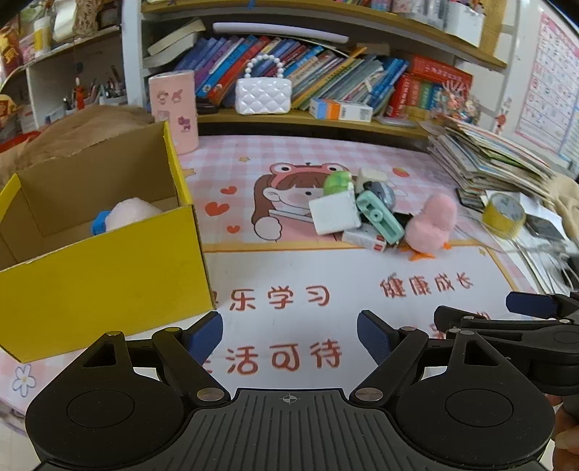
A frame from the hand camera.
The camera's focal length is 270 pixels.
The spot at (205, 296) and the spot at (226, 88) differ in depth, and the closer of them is the spot at (205, 296).
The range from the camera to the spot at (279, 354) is 21.7 cm.
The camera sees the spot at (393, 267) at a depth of 30.2 cm.
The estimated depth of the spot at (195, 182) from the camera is 40.0 cm.
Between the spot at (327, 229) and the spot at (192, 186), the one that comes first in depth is the spot at (327, 229).
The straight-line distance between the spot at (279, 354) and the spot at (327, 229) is 15.7 cm.
